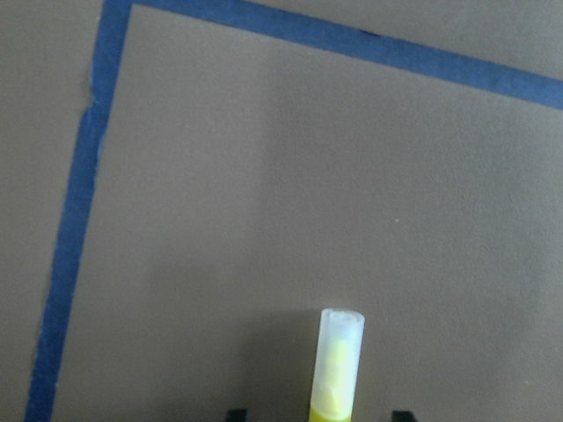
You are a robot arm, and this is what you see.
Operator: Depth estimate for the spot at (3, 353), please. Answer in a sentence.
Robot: Along the camera's viewing axis, the spot at (3, 353) is 15.4 cm out.
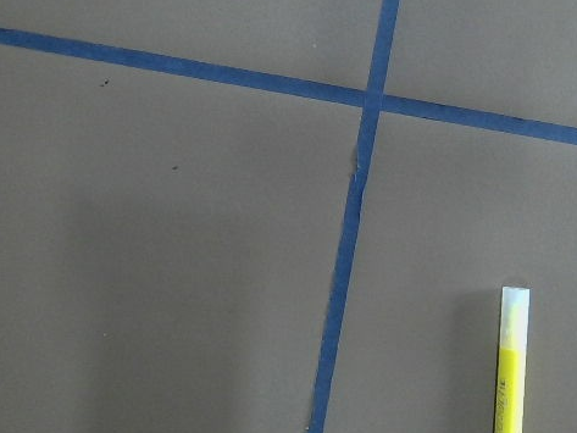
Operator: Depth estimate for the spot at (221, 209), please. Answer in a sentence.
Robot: Along the camera's viewing axis, the spot at (221, 209) is 34.3 cm out.
